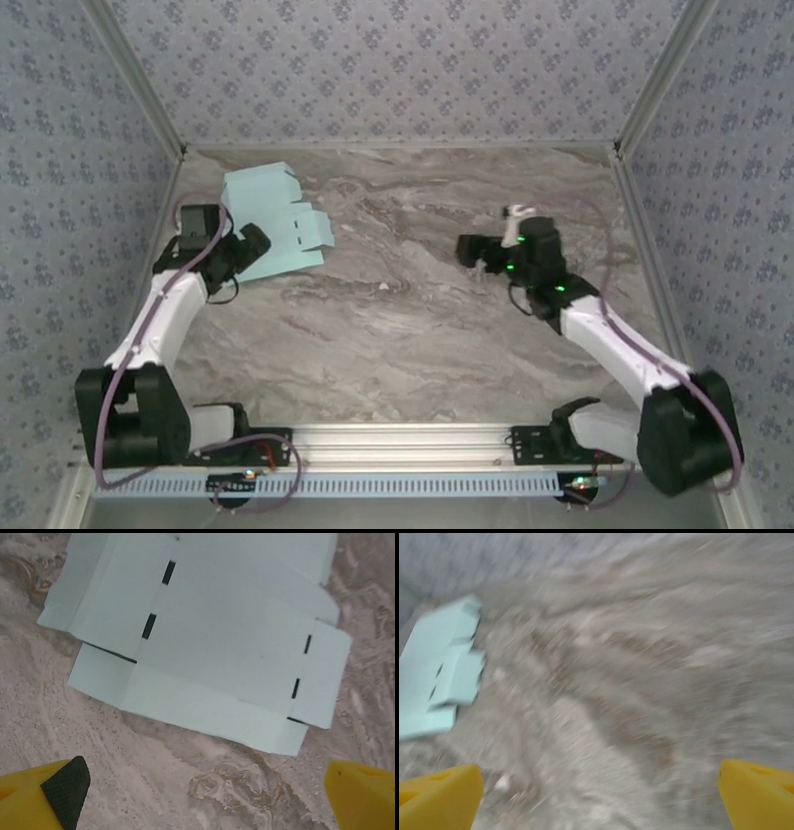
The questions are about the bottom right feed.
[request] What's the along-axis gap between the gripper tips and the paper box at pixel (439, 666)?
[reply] 333 millimeters
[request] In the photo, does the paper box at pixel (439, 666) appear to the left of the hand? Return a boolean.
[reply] true
